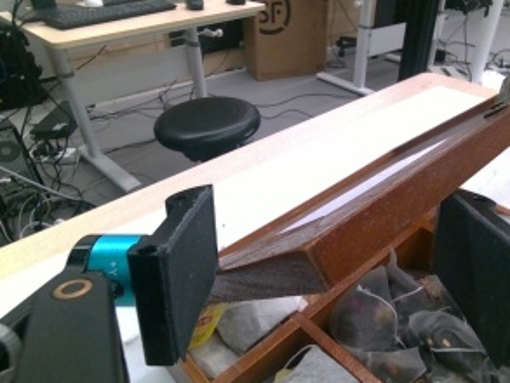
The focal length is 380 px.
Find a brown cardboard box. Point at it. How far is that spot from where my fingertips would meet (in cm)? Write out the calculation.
Where the fingertips would meet: pixel (324, 233), depth ≈ 11.4 cm
Brown cardboard box: pixel (286, 32), depth ≈ 248.6 cm
Forward = object depth - fingertip depth = 248.6 - 11.4 = 237.2 cm
Right of the fingertips ≈ -5.2 cm
Down from the fingertips ≈ -117.4 cm
Distance = sqrt(forward^2 + right^2 + down^2) = sqrt(237.2^2 + (-5.2)^2 + (-117.4)^2) = 264.7 cm
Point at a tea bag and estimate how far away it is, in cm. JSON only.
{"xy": [249, 317], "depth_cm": 22.1}
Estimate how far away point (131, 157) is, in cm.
178.0
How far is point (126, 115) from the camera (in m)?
2.154
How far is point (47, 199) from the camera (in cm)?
140.3
